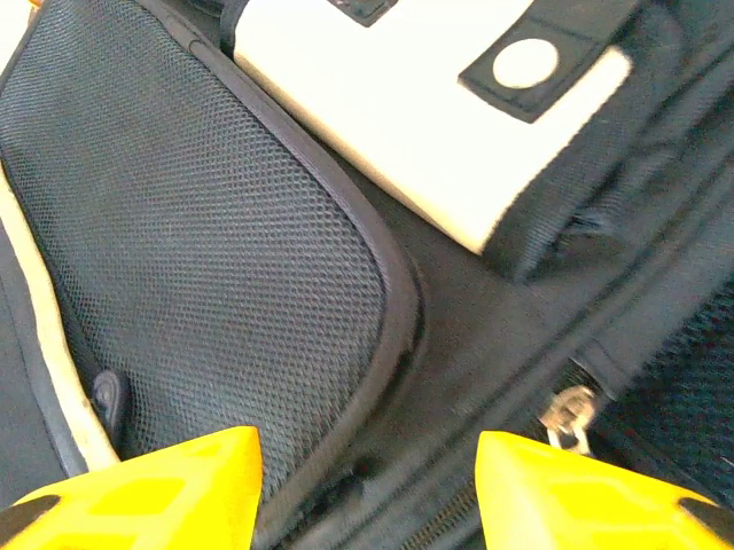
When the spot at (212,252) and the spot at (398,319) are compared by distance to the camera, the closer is the spot at (398,319).
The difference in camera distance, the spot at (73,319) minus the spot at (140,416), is 3 cm.
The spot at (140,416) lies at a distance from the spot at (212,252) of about 5 cm.
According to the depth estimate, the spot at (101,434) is 13 cm from the camera.
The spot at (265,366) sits 11 cm from the camera.
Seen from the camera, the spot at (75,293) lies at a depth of 16 cm.
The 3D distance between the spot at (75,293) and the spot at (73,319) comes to 1 cm.
